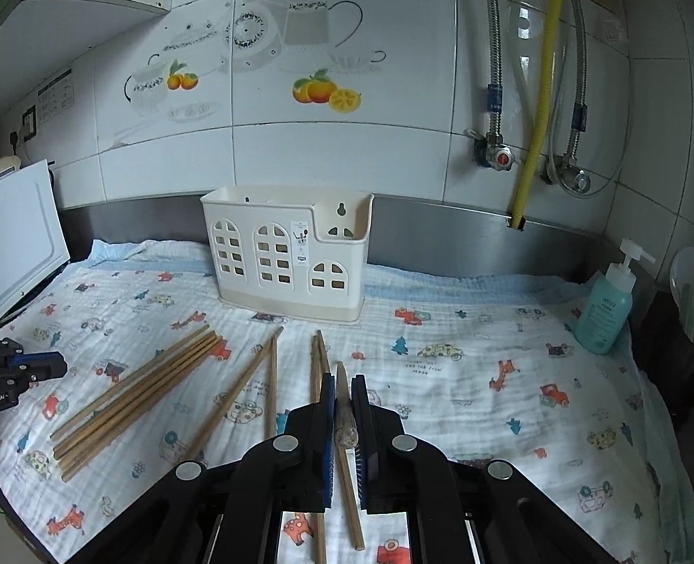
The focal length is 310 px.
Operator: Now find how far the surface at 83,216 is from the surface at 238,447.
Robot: 64.2 centimeters
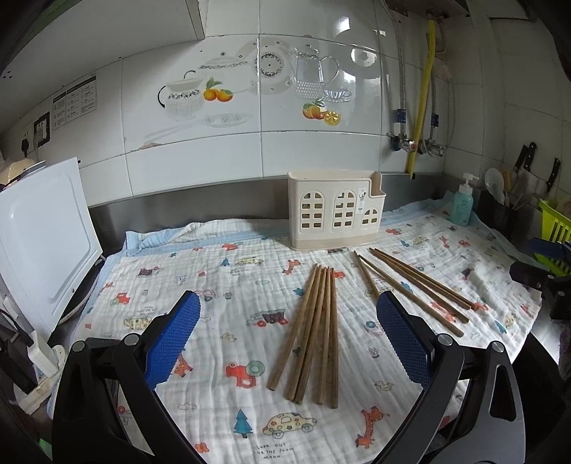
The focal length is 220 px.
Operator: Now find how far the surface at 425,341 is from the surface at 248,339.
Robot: 23.0 centimeters
